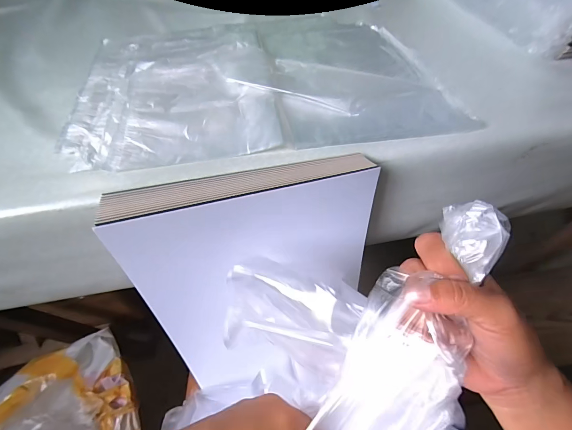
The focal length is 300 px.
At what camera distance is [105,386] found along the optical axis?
1.992 ft

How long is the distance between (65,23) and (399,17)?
63.9cm

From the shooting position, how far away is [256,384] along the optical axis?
267 millimetres

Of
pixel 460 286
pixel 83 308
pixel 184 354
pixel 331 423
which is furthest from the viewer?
pixel 83 308

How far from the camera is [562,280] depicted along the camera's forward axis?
90.5 centimetres

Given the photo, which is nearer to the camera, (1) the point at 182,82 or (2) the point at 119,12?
(1) the point at 182,82

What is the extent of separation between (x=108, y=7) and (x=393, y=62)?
578 mm

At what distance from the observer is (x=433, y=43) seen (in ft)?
1.771

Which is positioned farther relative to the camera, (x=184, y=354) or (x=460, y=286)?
(x=184, y=354)

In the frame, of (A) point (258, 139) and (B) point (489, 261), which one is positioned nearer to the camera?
(B) point (489, 261)

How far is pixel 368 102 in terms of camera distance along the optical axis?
14.08 inches

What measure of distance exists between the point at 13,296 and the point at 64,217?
0.566 ft

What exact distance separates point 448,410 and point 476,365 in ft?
0.141

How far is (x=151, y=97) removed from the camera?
388mm

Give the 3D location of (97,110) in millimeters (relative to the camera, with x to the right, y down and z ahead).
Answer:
(-234, -129, 370)

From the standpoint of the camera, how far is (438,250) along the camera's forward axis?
7.53 inches

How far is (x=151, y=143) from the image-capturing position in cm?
33.5

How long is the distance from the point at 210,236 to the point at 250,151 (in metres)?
0.104

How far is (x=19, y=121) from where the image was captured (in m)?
0.378

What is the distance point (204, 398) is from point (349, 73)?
506 millimetres

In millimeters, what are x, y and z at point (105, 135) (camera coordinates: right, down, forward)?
(-207, -91, 341)

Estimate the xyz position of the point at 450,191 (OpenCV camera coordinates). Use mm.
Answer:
(197, -28, 355)

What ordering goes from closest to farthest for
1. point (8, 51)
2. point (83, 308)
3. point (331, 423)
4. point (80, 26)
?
point (331, 423) → point (8, 51) → point (80, 26) → point (83, 308)
